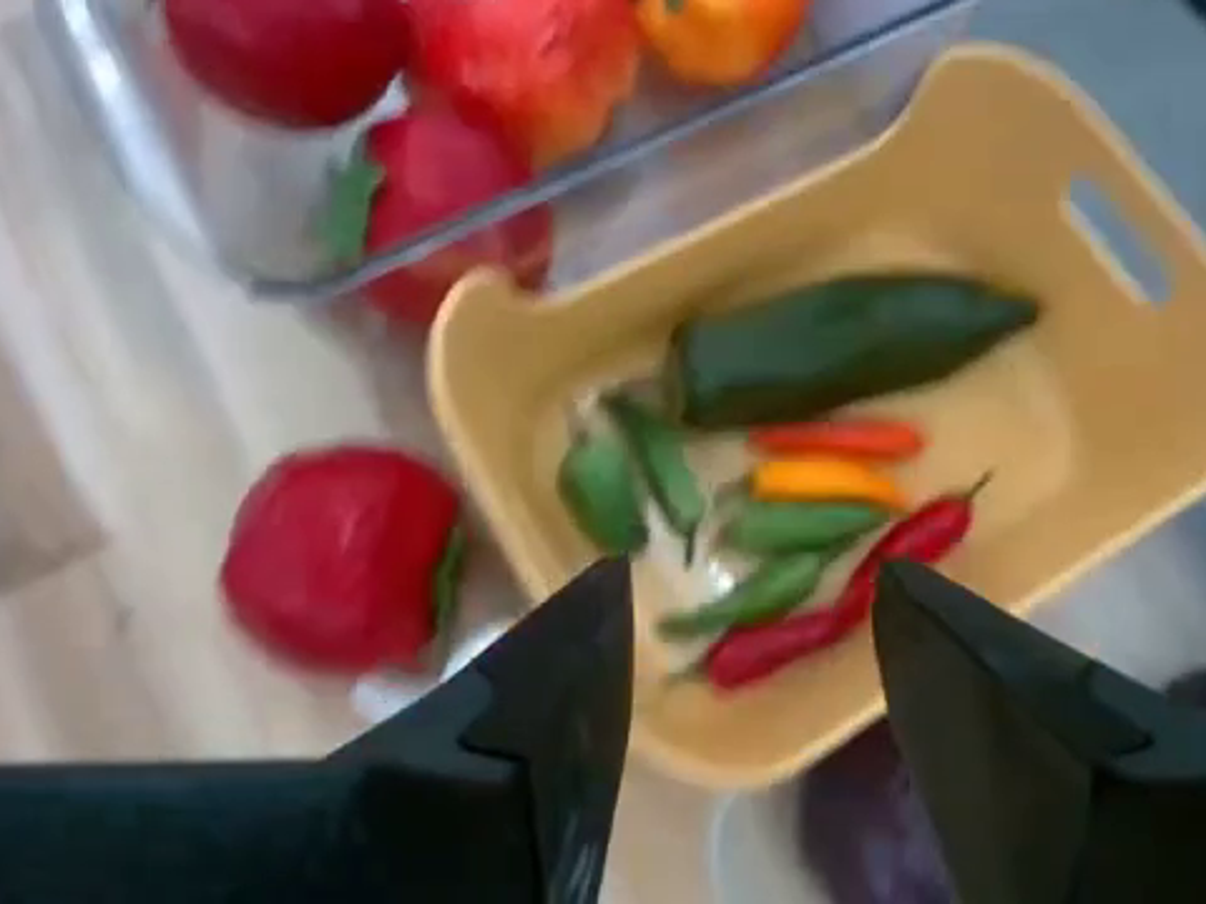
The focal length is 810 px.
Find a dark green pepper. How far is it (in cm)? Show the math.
Pixel: (845, 345)
Edges: (662, 393), (1022, 291)
Apparent size = √((1022 − 662)² + (393 − 291)²) = 374 px
True size ≈ 12.9 cm
Depth = focal length × true size / apparent size = 810 × 12.9 / 374 = 27.9 cm
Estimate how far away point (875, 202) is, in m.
0.284
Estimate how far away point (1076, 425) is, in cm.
28.0
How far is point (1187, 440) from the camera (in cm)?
22.9
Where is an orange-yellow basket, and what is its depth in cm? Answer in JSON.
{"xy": [1121, 377], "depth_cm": 25.9}
